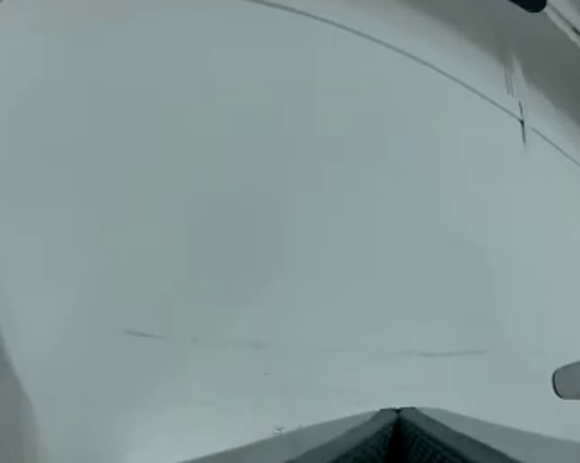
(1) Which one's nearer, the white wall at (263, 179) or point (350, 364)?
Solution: Point (350, 364)
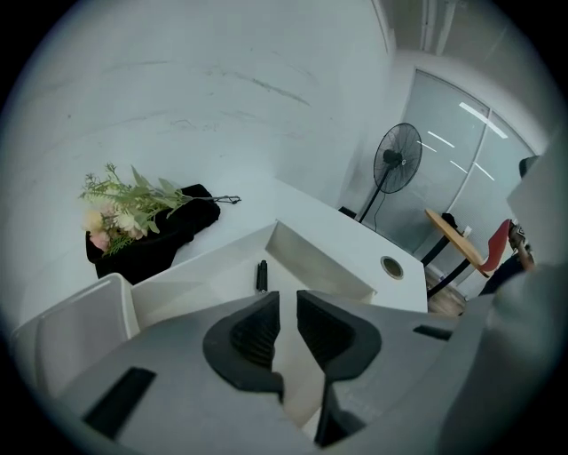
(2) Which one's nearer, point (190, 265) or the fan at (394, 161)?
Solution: Point (190, 265)
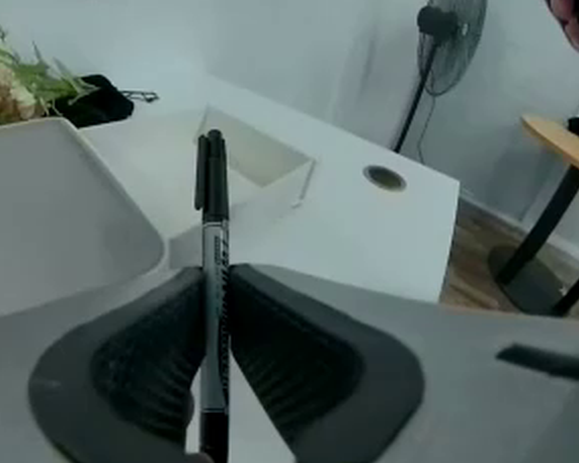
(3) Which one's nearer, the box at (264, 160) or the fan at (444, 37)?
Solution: The box
